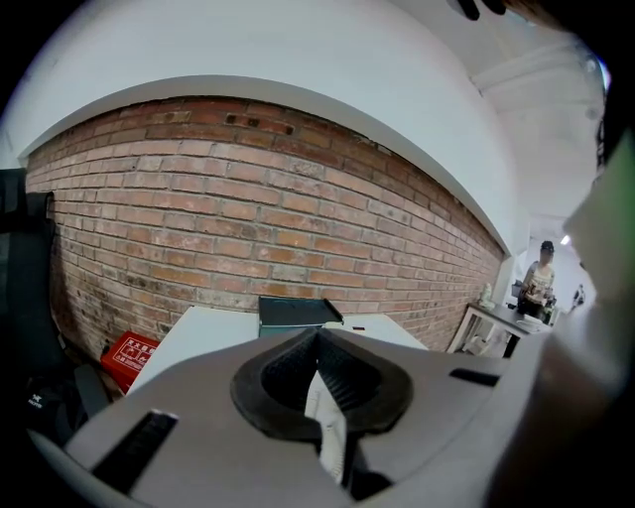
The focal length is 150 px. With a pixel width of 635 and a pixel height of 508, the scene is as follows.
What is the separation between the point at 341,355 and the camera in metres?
0.08

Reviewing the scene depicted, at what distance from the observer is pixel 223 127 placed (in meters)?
0.34

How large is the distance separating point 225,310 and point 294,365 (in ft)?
1.64

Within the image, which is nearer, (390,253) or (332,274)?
(332,274)

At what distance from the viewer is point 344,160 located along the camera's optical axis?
0.47 meters

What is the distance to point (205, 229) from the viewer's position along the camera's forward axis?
1.291ft

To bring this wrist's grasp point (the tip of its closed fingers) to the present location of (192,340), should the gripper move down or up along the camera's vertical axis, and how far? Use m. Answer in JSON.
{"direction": "down", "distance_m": 0.168}

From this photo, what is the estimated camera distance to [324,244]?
0.51 m

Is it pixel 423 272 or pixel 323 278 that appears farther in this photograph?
pixel 423 272

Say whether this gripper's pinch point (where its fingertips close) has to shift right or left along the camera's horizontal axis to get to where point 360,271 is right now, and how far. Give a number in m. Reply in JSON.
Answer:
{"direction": "right", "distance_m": 0.162}

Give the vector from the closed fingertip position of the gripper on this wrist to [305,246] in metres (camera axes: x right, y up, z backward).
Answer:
(-0.047, 0.076, -0.381)

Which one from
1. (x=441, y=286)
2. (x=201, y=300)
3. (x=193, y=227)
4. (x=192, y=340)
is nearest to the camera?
(x=192, y=340)

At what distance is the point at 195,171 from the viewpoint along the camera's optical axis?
35.1cm

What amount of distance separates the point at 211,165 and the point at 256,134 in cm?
16.8

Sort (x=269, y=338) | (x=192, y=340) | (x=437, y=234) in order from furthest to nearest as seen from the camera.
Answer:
(x=437, y=234) > (x=192, y=340) > (x=269, y=338)

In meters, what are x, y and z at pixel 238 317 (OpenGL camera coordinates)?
(-0.259, -0.211, -0.441)

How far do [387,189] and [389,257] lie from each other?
0.928 ft

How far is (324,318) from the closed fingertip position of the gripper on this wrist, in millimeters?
347

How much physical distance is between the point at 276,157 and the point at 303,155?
0.09 metres

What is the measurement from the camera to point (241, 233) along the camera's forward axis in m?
0.43

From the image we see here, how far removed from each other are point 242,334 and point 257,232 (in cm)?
30.5

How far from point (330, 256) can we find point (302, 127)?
0.46m

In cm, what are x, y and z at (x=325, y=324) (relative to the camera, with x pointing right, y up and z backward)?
(2.4, -19.3, -38.0)

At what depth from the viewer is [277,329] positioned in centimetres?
34.6

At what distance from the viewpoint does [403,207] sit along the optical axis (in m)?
0.58

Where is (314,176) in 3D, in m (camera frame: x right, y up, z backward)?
(-0.010, 0.252, -0.455)

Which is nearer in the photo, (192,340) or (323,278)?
(192,340)
